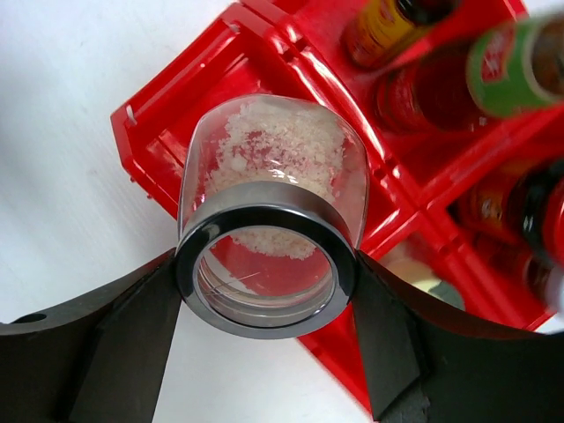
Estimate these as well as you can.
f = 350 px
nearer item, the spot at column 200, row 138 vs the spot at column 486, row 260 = The spot at column 200, row 138
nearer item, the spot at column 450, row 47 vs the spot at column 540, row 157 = The spot at column 450, row 47
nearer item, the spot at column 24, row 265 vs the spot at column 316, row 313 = The spot at column 316, row 313
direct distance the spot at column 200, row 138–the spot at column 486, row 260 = 260 mm
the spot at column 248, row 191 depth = 117 mm
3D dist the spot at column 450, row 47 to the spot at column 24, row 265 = 350 mm
